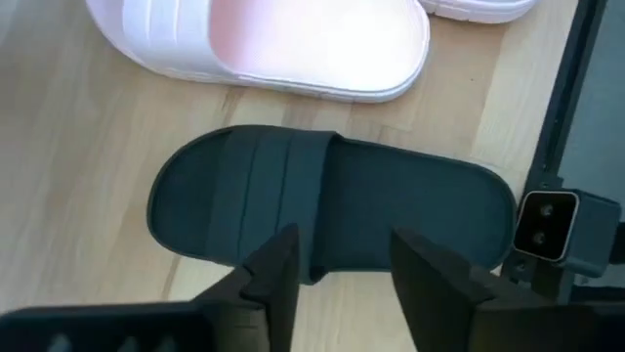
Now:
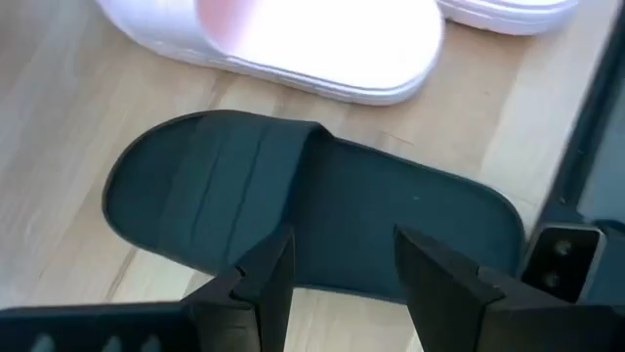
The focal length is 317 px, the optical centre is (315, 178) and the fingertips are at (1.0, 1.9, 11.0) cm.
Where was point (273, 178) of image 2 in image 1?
[304, 185]
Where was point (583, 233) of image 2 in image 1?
[562, 196]
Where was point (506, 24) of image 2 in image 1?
[483, 15]
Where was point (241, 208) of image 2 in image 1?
[280, 215]
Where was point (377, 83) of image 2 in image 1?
[378, 85]
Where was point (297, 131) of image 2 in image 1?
[318, 141]
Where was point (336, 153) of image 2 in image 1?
[348, 152]
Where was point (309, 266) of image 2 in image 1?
[338, 254]
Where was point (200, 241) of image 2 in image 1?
[247, 246]
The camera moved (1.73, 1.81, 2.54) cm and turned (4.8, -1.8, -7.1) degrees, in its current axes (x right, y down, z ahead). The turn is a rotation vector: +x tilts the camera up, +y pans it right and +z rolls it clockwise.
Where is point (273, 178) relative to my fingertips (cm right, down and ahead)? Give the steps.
In image 1: (304, 185)
Lens distortion: small
With the camera's turn undone = (304, 185) rotated by (-4.8, 1.8, 7.1) degrees = (311, 211)
Parallax in x = 311 − 273 = 38 px
Pixels from centre = 311 − 315 = -4 px
Depth = (focal length × move right − pixels from centre × move ahead) / parallax = (317 × 1.73 − (-4) × 2.54) / 38 = (548.41 − (-10.16)) / 38 = 558.57 / 38 = 14.7 cm
Right of the camera = (x − centre x) × depth / focal length = (273 − 315) × 14.7 / 317 = -1.9 cm
Down from the camera = (y − centre y) × depth / focal length = (178 − 178) × 14.7 / 317 = 0.0 cm
From the fingertips = (right, down, depth) − fingertips = (-1.9, 0.0, 14.7) − (1.0, 1.9, 11.0) = (-2.9, -1.9, 3.7) cm
Is that point where the fingertips would close? no
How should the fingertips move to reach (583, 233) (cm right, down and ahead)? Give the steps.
In image 1: (562, 196)
Lens distortion: small
With the camera's turn undone = (562, 196) rotated by (-4.8, 1.8, 7.1) degrees = (576, 256)
Parallax in y = 256 − 233 = 23 px
Pixels from centre = 256 − 178 = 78 px
Depth = (focal length × move down − pixels from centre × move ahead) / parallax = (317 × 1.81 − 78 × 2.54) / 23 = (573.77 − 198.12) / 23 = 375.65 / 23 = 16.3 cm
Right of the camera ≈ 14.0 cm
Down from the camera ≈ 2.8 cm
From the fingertips = (right, down, depth) − fingertips = (14.0, 2.8, 16.3) − (1.0, 1.9, 11.0) = (13.0, 0.9, 5.3) cm
Is that point where the fingertips would close? no
